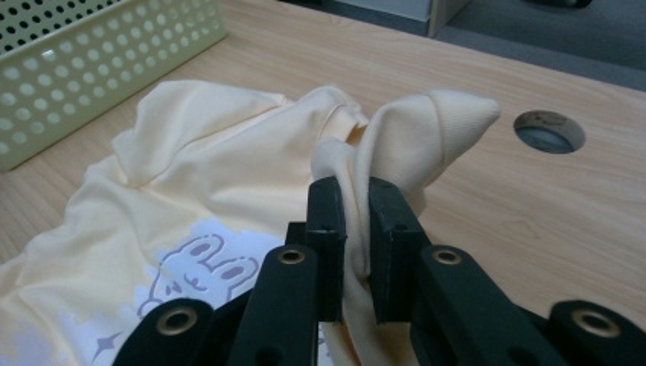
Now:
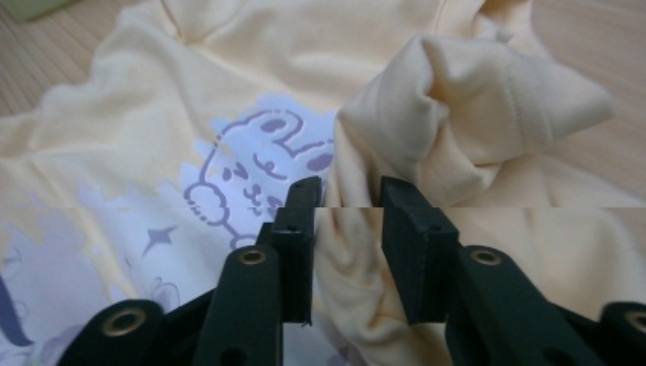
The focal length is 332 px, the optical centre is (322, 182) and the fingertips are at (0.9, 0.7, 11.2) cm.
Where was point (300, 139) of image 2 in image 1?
[220, 256]
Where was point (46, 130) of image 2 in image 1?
[30, 270]
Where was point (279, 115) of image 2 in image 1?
[206, 239]
